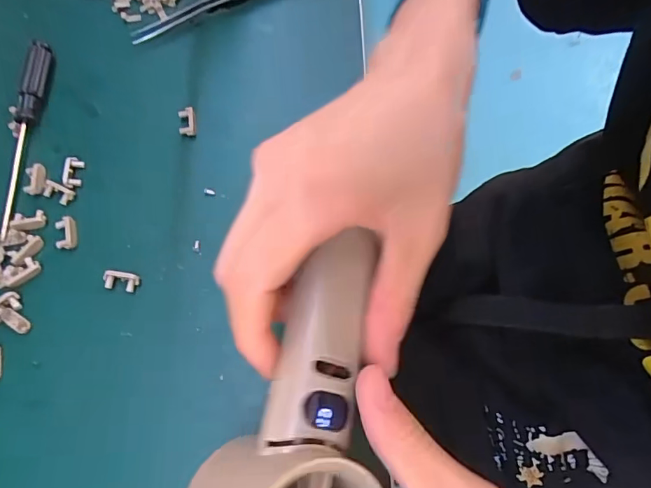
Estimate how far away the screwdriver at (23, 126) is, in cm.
27.2
